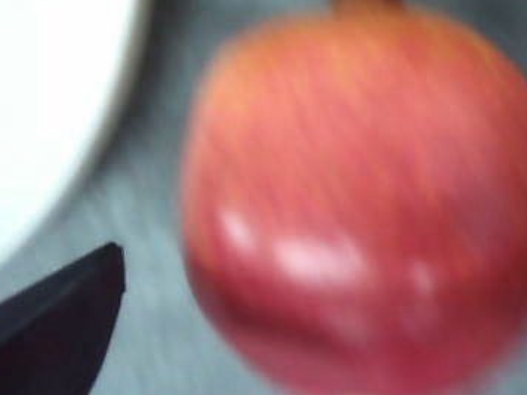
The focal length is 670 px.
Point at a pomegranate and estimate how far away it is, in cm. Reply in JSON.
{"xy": [370, 182], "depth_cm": 11.0}
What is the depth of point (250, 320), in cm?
12.0
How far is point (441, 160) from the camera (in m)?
0.111
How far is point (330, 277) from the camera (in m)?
0.111
